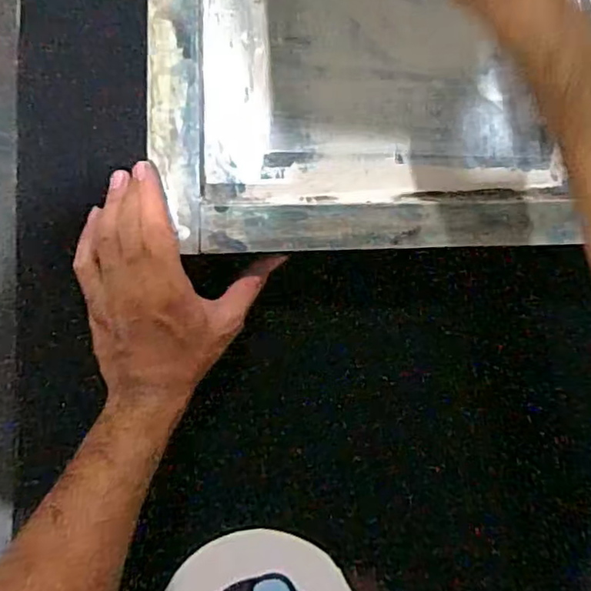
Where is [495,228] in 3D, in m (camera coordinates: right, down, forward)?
(0.158, -0.056, 0.459)

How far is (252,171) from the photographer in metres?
0.460

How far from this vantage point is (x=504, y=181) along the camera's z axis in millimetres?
488

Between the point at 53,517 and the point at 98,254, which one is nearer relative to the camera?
the point at 53,517

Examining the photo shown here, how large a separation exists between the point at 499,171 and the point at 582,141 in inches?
7.66

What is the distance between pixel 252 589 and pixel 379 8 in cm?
47.3

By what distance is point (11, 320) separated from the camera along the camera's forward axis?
0.469 metres

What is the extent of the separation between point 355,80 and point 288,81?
55 millimetres

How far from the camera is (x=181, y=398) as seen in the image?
44.1cm

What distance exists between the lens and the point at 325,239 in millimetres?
442

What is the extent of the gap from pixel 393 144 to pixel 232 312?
7.16 inches

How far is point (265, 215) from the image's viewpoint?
0.435 meters

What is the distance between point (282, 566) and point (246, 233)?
0.268 m

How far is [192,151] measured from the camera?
0.422 m

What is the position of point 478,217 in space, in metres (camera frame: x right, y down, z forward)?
(0.144, -0.064, 0.456)

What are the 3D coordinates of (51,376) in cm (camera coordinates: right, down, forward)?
(-17.9, 5.3, 47.6)

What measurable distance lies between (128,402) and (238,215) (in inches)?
5.75

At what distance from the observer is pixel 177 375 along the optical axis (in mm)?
437

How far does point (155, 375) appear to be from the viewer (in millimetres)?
433
